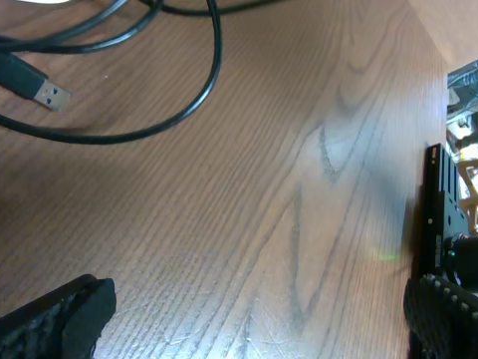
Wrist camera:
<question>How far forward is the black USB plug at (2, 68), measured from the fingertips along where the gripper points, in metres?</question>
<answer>0.093</answer>
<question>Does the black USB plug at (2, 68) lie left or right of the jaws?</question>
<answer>left</answer>
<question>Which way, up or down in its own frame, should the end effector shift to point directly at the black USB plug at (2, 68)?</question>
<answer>up</answer>
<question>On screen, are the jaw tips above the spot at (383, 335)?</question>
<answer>yes</answer>
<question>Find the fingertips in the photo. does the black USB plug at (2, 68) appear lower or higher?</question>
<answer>higher</answer>
